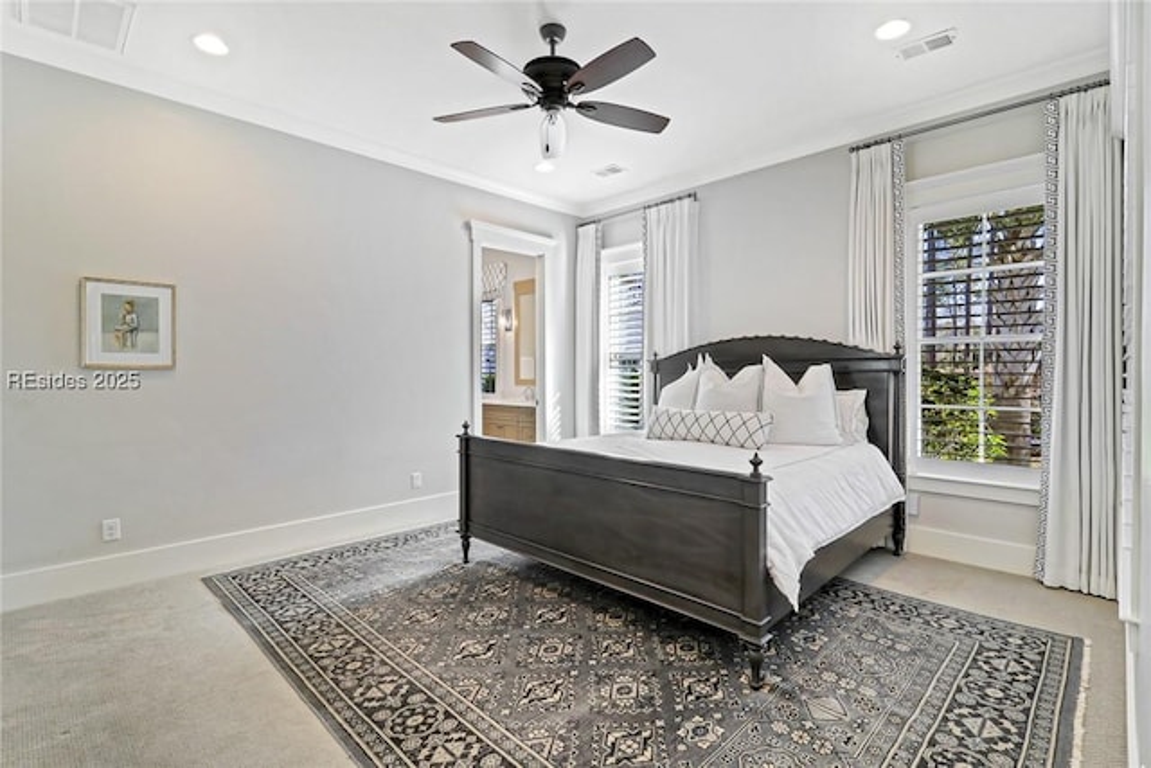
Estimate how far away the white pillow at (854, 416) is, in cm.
375.6
